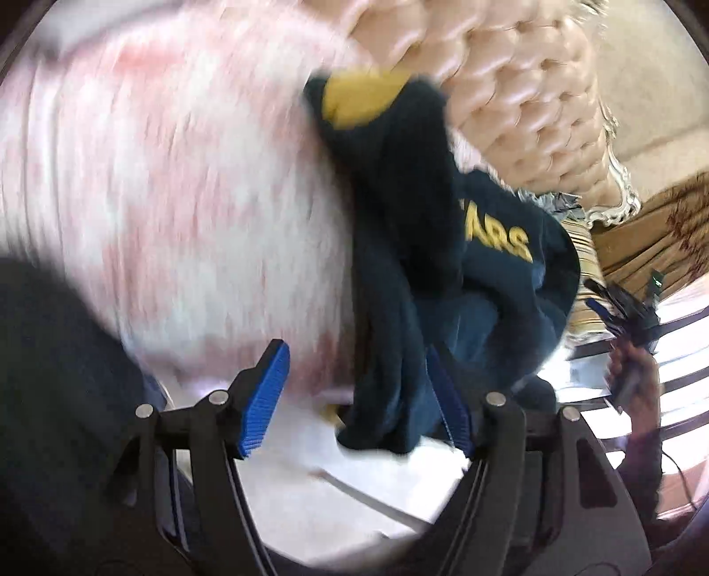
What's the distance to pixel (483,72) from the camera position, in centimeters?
about 48.4 cm
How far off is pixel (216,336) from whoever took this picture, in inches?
about 5.4 in
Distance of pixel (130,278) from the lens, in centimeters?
about 10.6 cm
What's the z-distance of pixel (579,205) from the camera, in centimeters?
about 82.7 cm
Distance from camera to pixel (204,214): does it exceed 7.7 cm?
yes
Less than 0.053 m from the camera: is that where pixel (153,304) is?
no
